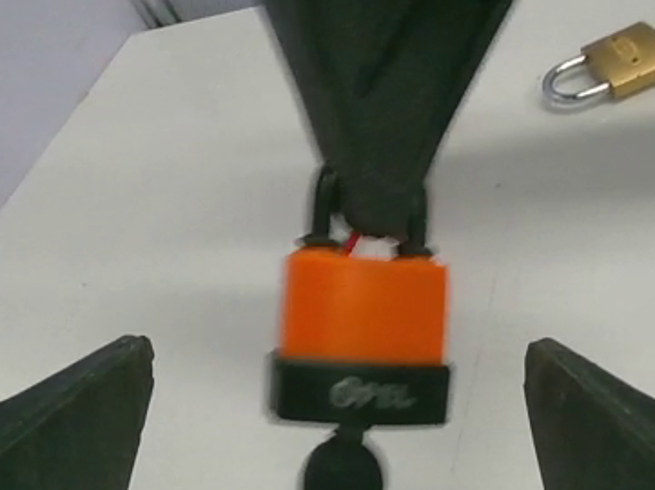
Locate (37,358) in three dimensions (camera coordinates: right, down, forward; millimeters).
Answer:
(-191, 75, 468)

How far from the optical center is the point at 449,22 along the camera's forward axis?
174 millimetres

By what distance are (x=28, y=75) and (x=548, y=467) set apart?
0.646m

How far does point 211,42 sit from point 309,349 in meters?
0.563

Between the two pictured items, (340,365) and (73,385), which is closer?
(73,385)

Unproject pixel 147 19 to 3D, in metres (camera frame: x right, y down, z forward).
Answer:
(-0.196, -0.247, 0.785)

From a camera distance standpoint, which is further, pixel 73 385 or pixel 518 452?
pixel 518 452

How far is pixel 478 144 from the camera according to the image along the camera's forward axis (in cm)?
42.6

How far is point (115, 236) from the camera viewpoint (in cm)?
52.5

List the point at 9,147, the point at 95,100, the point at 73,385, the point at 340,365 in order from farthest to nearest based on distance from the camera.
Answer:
the point at 95,100 → the point at 9,147 → the point at 340,365 → the point at 73,385

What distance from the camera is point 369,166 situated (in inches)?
6.67

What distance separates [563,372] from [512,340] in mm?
211

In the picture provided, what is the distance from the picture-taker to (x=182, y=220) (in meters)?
0.502

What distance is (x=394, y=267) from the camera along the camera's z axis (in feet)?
0.555

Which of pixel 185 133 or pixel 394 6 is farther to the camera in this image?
pixel 185 133

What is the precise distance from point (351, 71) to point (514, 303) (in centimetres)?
20.4

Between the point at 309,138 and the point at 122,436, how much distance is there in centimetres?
39.1

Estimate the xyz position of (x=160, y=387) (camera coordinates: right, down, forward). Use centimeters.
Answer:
(-9.5, 8.1, 40.3)

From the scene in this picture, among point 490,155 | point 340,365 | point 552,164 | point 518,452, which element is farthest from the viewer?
point 490,155

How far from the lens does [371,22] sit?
0.555 ft

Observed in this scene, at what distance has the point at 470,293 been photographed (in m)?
0.355

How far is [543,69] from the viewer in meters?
0.446

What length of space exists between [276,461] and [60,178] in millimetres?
384
